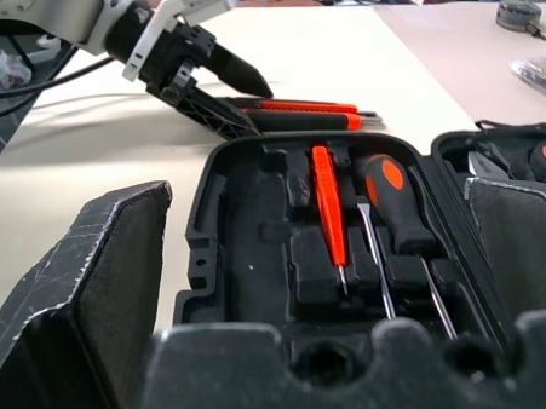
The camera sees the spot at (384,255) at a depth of 26cm.
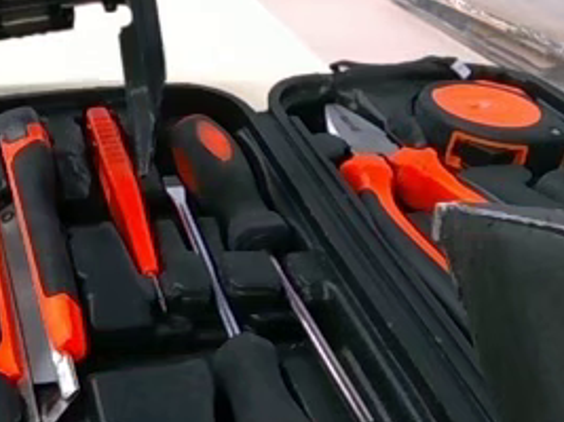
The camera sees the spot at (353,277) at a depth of 28cm.
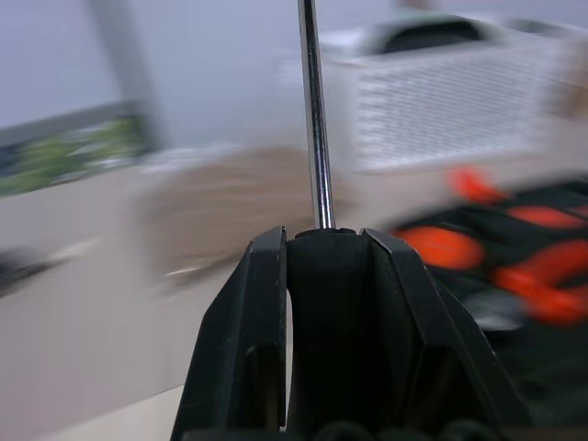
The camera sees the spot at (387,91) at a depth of 37cm.
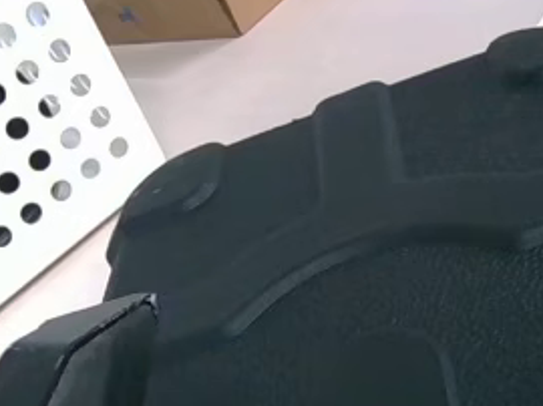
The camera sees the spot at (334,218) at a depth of 15cm.
